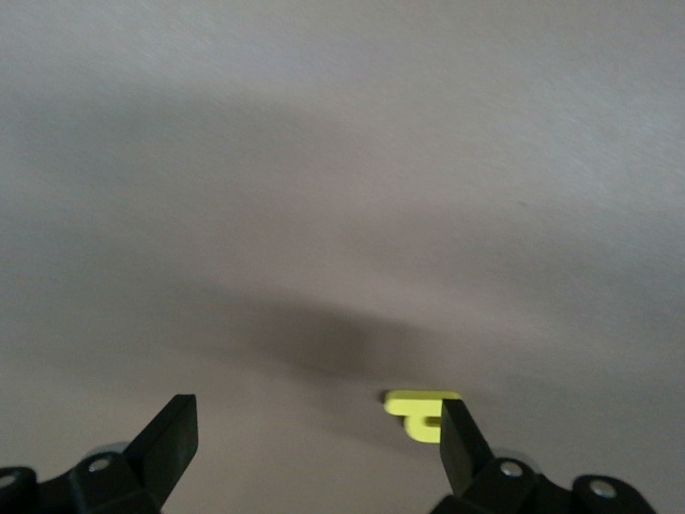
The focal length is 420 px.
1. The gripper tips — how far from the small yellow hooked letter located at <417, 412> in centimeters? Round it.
5
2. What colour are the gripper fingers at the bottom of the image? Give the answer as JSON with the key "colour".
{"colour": "black"}
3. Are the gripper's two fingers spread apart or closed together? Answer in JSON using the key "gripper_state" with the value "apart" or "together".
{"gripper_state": "apart"}
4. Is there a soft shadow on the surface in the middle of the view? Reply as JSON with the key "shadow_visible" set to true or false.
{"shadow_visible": true}
